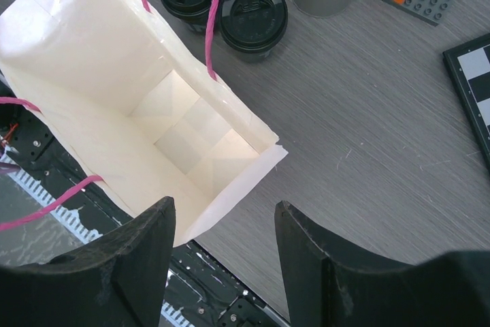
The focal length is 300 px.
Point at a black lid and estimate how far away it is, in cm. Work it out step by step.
Location: (252, 18)
Endpoints: (220, 26), (286, 26)
Size in pixels = 286 − 220 = 66 px
Physical size ≈ 8.3 cm
Depth = focal length × physical size / size in pixels = 300 × 8.3 / 66 = 37.7 cm
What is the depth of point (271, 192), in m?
0.47
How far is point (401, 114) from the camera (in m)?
0.45
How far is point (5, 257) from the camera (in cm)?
51.5
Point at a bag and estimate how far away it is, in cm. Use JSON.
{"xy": [158, 131], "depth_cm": 48.9}
